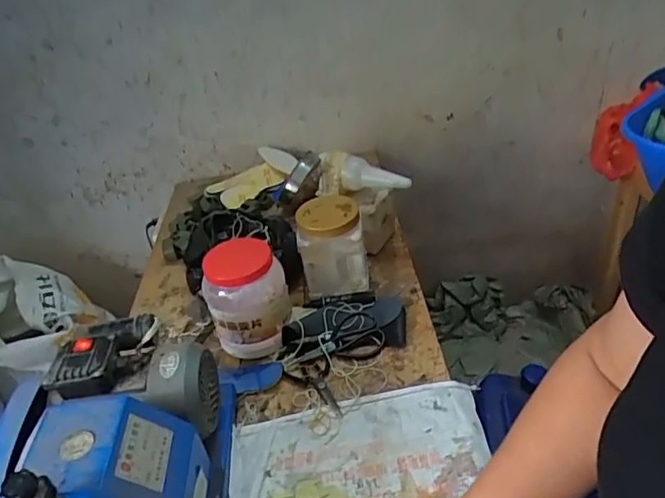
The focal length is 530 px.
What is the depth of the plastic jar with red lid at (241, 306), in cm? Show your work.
Endpoints: (246, 237), (246, 359)
Physical size ≈ 21.3 cm
Size in pixels = 359 - 237 = 122 px
Distance from the camera = focal length × physical size / size in pixels = 530 × 21.3 / 122 = 92.5 cm
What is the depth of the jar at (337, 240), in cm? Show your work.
Endpoints: (323, 195), (339, 295)
Physical size ≈ 19.7 cm
Size in pixels = √((339 - 323)² + (295 - 195)²) = 101 px
Distance from the camera = focal length × physical size / size in pixels = 530 × 19.7 / 101 = 103.4 cm
